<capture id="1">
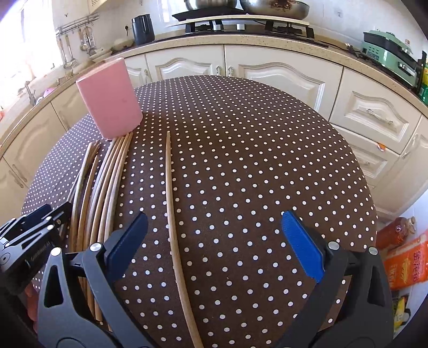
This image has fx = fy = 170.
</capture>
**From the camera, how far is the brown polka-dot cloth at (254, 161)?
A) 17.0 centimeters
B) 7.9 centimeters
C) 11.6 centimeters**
A

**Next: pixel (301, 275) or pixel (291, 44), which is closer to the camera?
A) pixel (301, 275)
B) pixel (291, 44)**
A

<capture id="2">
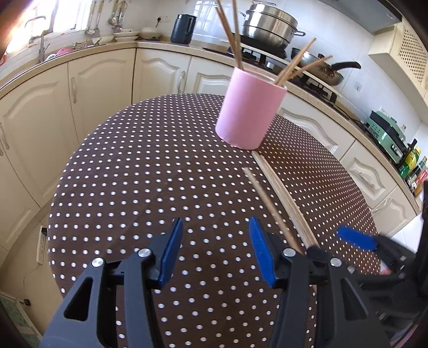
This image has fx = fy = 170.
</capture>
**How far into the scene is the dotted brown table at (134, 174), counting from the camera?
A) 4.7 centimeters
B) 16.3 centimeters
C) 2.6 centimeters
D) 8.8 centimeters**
B

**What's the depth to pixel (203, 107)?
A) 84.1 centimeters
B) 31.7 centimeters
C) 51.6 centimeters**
B

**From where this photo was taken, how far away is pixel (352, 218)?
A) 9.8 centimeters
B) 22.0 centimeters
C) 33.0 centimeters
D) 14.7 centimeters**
B

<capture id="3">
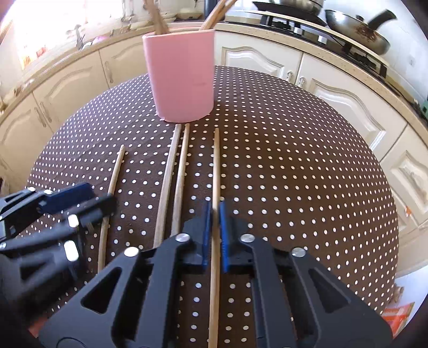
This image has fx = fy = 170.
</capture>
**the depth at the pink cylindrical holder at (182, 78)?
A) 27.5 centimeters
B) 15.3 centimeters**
B

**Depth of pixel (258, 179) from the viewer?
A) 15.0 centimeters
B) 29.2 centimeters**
A

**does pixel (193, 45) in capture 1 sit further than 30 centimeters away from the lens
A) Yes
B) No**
A

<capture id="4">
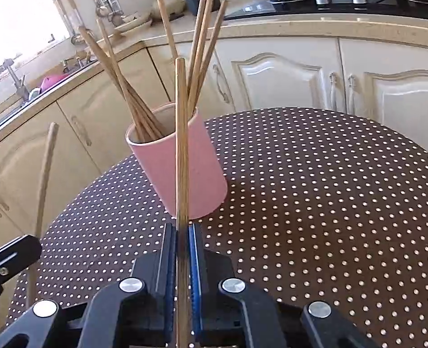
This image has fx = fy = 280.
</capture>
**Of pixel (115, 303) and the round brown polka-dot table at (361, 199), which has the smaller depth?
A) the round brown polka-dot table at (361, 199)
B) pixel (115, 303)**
B

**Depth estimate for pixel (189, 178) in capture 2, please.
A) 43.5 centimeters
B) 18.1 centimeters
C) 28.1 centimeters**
B

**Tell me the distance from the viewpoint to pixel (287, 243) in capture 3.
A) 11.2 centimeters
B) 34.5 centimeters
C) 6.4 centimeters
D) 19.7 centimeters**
A

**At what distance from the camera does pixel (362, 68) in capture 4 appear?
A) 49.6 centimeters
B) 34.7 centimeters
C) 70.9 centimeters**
A

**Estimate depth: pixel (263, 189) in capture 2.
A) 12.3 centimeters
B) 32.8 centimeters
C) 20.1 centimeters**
C

